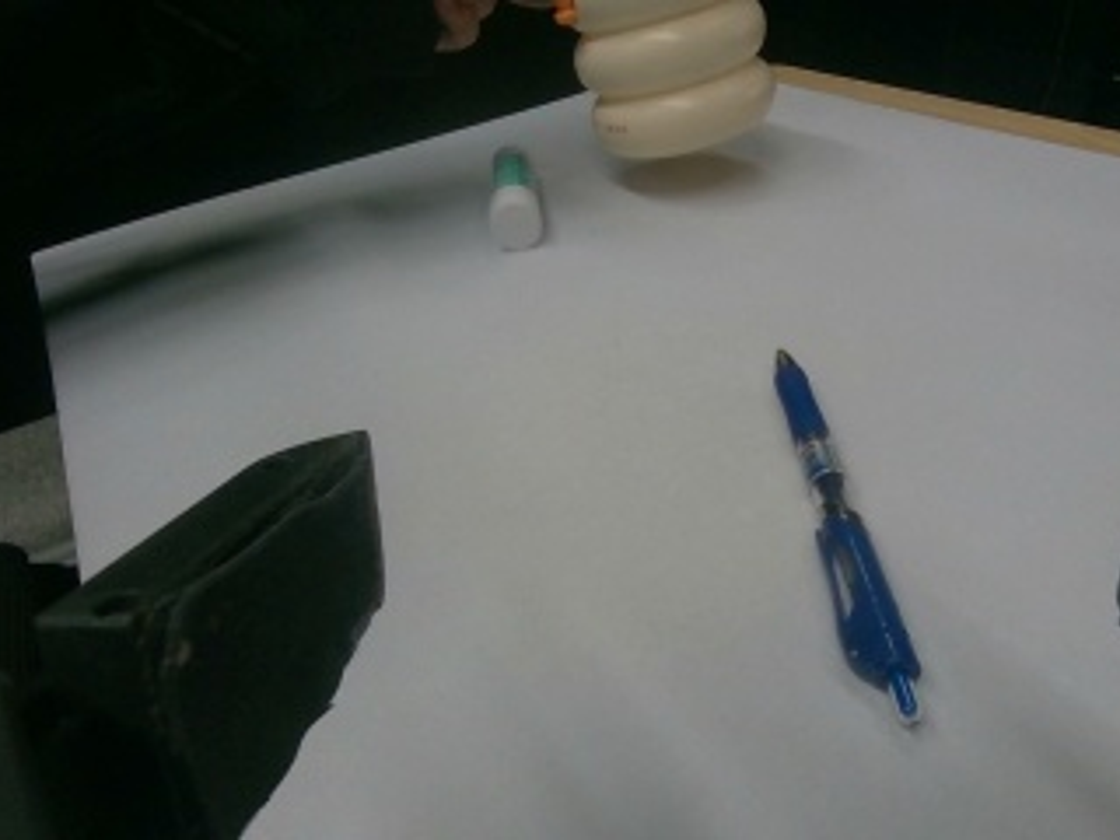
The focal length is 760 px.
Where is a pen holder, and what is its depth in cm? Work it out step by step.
Location: (680, 78)
Edge pixels: (582, 78), (771, 78)
Span in pixels = 771 - 582 = 189 px
Physical span ≈ 9.9 cm
Distance = focal length * physical span / span in pixels = 760 * 9.9 / 189 = 39.8 cm
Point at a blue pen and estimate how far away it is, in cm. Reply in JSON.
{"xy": [869, 624], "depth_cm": 18.2}
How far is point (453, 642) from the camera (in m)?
0.200
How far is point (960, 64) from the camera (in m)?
1.459
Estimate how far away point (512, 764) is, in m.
0.172
